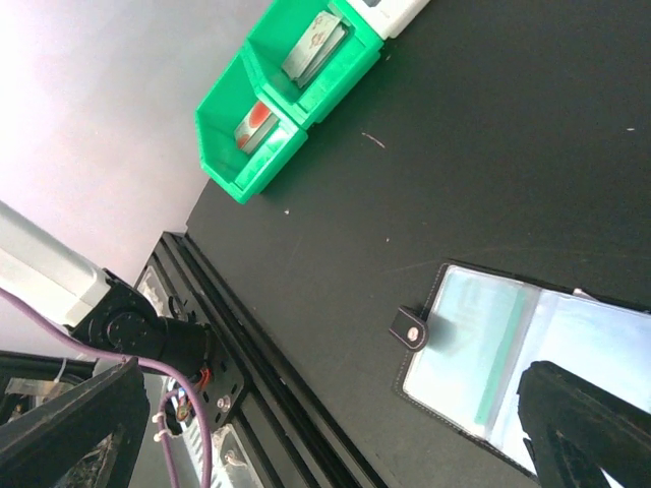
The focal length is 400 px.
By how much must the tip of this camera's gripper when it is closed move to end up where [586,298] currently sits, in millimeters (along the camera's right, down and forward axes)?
(146, -4, 125)

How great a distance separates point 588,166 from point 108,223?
2.158 feet

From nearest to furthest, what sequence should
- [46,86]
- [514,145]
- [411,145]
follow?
[514,145] < [411,145] < [46,86]

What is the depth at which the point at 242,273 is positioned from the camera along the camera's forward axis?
48.5 centimetres

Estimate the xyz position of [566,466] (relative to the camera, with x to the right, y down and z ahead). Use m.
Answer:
(0.050, 0.045, 0.080)

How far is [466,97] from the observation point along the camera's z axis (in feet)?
1.09

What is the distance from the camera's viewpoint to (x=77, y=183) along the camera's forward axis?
0.61 m

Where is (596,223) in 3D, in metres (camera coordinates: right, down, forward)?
(0.162, -0.013, 0.231)

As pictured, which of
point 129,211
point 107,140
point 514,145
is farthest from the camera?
point 129,211

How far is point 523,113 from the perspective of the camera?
28.8 cm

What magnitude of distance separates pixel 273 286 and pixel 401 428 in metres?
0.21

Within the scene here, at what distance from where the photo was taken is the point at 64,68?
545 mm

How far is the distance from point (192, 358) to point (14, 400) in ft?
3.05

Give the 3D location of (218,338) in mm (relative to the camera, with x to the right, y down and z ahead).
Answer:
(-115, 103, 442)

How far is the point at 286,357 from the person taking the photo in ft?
1.25

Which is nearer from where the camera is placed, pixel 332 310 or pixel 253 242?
pixel 332 310

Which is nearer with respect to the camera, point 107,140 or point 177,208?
point 107,140

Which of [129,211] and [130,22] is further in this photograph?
[129,211]

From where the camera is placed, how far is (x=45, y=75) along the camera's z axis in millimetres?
537

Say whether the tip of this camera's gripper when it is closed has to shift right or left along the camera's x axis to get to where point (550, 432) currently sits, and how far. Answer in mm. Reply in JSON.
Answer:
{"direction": "right", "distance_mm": 44}

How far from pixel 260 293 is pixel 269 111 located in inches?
9.83

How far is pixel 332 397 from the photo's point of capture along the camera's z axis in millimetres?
325

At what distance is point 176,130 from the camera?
0.65 metres

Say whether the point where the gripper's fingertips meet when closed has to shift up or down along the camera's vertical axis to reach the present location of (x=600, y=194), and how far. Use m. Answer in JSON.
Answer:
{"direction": "up", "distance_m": 0.063}

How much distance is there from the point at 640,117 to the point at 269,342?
1.134ft

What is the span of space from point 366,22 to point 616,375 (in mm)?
360

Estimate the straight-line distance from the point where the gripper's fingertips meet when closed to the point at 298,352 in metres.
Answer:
0.28
